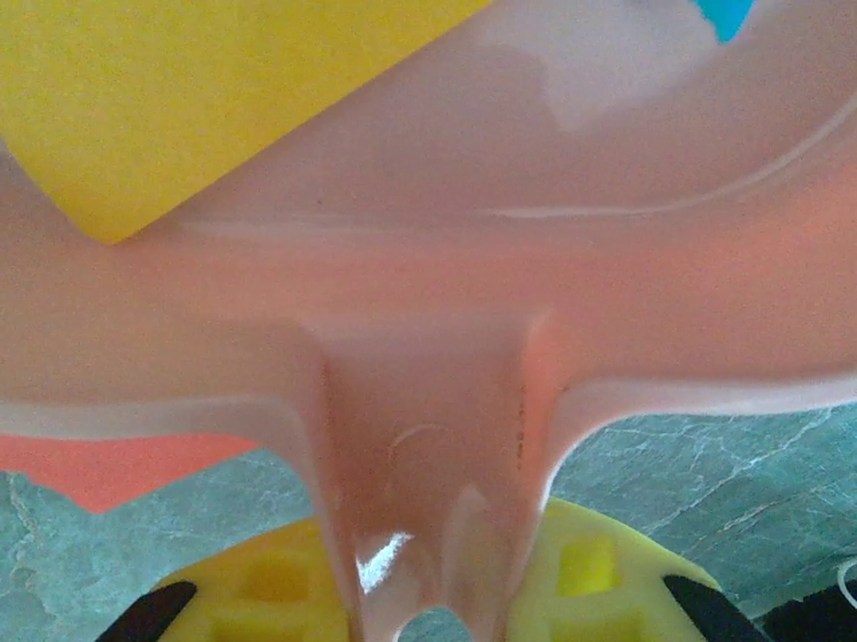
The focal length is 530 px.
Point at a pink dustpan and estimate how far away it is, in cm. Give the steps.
Position in the image: (569, 226)
Endpoints: (428, 47), (428, 603)
Size in pixels = 603 − 47 = 556 px
Physical size ≈ 7.8 cm
Depth = focal length × physical size ÷ size in pixels = 530 × 7.8 ÷ 556 = 7.4 cm
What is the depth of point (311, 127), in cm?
6.6
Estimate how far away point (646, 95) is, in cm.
6.7
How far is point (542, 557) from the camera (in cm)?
6.7
